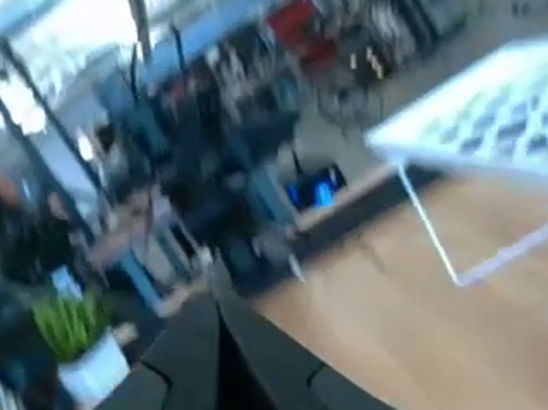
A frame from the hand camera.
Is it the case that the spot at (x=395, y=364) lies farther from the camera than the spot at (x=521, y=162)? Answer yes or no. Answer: Yes
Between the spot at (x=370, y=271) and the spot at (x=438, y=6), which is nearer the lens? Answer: The spot at (x=370, y=271)
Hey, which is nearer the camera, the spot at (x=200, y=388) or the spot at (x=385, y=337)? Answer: The spot at (x=200, y=388)
